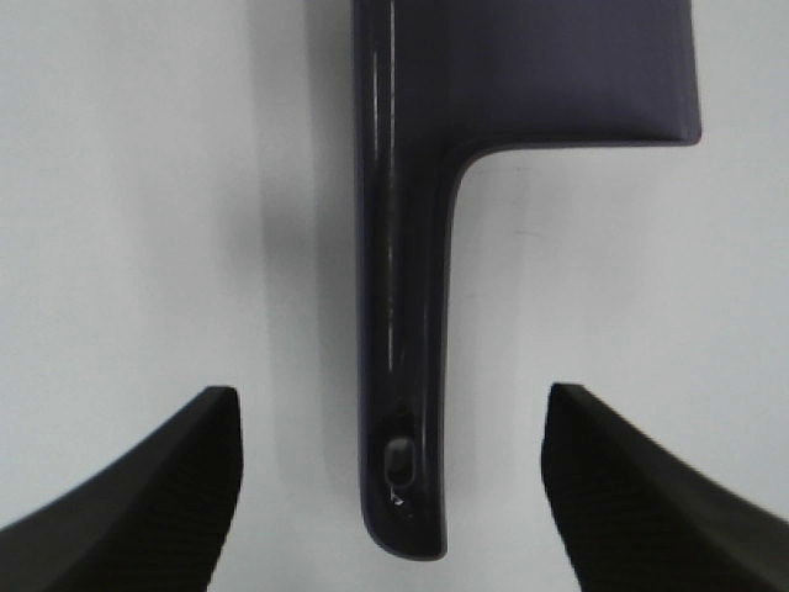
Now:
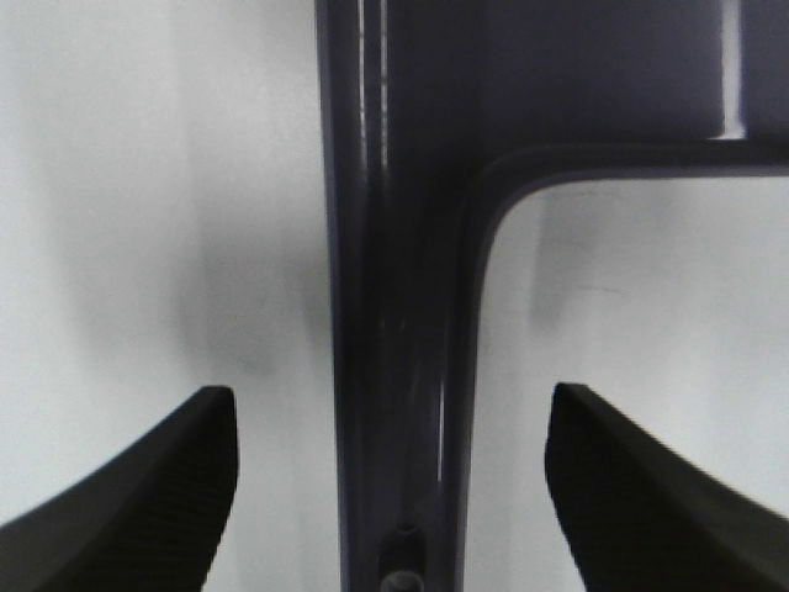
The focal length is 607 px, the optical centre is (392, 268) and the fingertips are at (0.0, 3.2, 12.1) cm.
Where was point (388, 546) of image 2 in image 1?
[388, 423]
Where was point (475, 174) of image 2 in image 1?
[443, 156]
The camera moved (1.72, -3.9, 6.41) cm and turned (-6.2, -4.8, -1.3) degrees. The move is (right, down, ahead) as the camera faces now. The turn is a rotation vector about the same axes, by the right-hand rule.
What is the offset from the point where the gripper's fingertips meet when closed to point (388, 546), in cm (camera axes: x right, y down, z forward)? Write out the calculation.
In image 1: (388, 423)
Lens distortion: small
With the camera's turn undone = (388, 423) rotated by (6.2, 4.8, 1.3) degrees = (436, 355)
Parallax in y = 355 − 546 = -191 px
Pixels from centre = 355 − 268 = 87 px
Depth = (focal length × move down − pixels from centre × move ahead) ÷ parallax = (607 × (-3.9) − 87 × 6.41) ÷ (-191) = (-2367.3 − 557.67) ÷ (-191) = -2924.97 ÷ (-191) = 15.3 cm
Right of the camera = (x − centre x) × depth ÷ focal length = (388 − 392) × 15.3 ÷ 607 = -0.1 cm
Down from the camera = (y − centre y) × depth ÷ focal length = (546 − 268) × 15.3 ÷ 607 = 7.0 cm
From the fingertips = (right, down, depth) − fingertips = (-0.1, 7.0, 15.3) − (0.0, 3.2, 12.1) = (-0.1, 3.8, 3.2) cm
Would the fingertips close on that exact spot? no
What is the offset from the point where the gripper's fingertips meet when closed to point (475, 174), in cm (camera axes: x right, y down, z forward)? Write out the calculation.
In image 1: (443, 156)
Lens distortion: small
With the camera's turn undone = (443, 156) rotated by (6.2, 4.8, 1.3) degrees = (500, 87)
Parallax in y = 87 − 174 = -87 px
Pixels from centre = 87 − 268 = -181 px
Depth = (focal length × move down − pixels from centre × move ahead) ÷ parallax = (607 × (-3.9) − (-181) × 6.41) ÷ (-87) = (-2367.3 − (-1160.21)) ÷ (-87) = -1207.09 ÷ (-87) = 13.9 cm
Right of the camera = (x − centre x) × depth ÷ focal length = (475 − 392) × 13.9 ÷ 607 = 1.9 cm
Down from the camera = (y − centre y) × depth ÷ focal length = (174 − 268) × 13.9 ÷ 607 = -2.2 cm
From the fingertips = (right, down, depth) − fingertips = (1.9, -2.2, 13.9) − (0.0, 3.2, 12.1) = (1.9, -5.4, 1.8) cm
Would the fingertips close on that exact spot? no
